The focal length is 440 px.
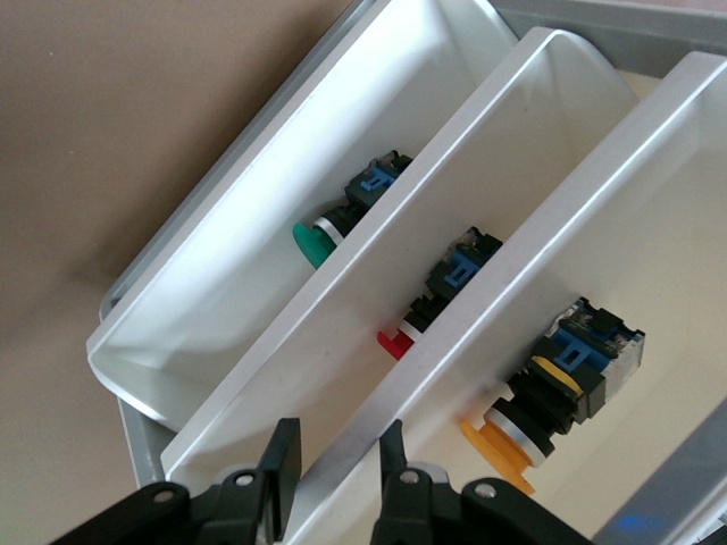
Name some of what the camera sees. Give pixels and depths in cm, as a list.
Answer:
- red-capped switch (439, 296): 21.3 cm
- button (544, 397): 16.0 cm
- end tray (226, 294): 24.4 cm
- white drawer tray (671, 206): 16.5 cm

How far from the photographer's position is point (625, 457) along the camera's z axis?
1.032 ft

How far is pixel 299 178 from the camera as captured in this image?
0.226 m

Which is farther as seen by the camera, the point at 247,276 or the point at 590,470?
the point at 590,470

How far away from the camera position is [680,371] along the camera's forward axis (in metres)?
0.307

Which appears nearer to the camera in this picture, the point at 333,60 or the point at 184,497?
the point at 184,497

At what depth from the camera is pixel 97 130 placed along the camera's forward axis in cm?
24.5

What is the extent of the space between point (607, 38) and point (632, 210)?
0.221ft

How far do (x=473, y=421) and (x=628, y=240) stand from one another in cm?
9.0

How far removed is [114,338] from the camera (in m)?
0.220

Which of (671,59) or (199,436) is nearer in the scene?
(671,59)

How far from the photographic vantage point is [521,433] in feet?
0.514

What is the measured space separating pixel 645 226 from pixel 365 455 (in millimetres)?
131

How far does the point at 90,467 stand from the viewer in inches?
14.95

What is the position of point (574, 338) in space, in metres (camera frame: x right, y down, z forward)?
(0.076, 0.022, 0.160)

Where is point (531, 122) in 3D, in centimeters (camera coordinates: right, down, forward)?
(7.2, -6.8, 19.1)

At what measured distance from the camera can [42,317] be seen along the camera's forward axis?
28.6 centimetres

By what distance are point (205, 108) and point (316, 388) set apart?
18.3 cm
